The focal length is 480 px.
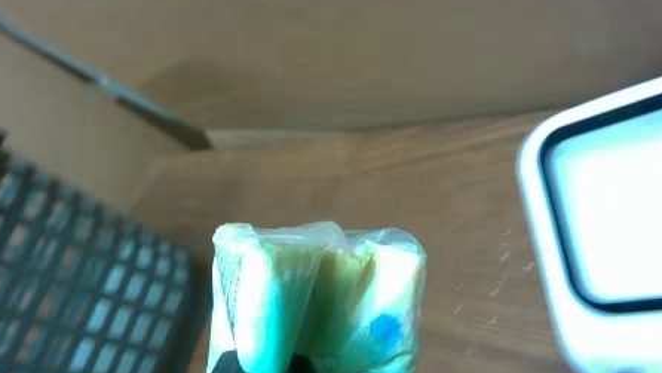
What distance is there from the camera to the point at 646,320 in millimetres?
201

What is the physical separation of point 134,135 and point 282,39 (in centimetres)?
61.1

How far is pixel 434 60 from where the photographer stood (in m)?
0.352

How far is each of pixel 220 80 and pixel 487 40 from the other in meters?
0.350

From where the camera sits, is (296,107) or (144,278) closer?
(144,278)

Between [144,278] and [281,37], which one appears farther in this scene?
[144,278]

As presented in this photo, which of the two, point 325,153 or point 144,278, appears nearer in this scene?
point 144,278

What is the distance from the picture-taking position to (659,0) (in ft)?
0.813

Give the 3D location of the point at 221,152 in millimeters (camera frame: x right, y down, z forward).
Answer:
(-158, -49, 683)

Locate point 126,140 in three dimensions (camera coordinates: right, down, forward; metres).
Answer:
(-0.400, -0.090, 0.908)

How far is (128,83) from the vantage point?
77.3cm

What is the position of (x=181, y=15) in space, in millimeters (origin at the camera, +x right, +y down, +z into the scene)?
(-145, -165, 457)

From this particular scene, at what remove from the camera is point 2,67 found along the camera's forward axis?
77.4 centimetres

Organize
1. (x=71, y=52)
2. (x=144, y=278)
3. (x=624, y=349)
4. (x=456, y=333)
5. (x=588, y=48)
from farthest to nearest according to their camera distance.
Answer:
(x=71, y=52) → (x=144, y=278) → (x=456, y=333) → (x=588, y=48) → (x=624, y=349)

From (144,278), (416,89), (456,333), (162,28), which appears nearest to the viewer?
(456,333)

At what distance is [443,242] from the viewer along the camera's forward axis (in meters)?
0.359

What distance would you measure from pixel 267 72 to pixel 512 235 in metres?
0.287

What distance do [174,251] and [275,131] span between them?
0.229m

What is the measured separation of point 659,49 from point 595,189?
110mm

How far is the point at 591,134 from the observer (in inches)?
8.95

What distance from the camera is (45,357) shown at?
1.244ft

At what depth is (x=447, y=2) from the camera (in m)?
0.296

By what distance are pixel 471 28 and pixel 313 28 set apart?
122mm
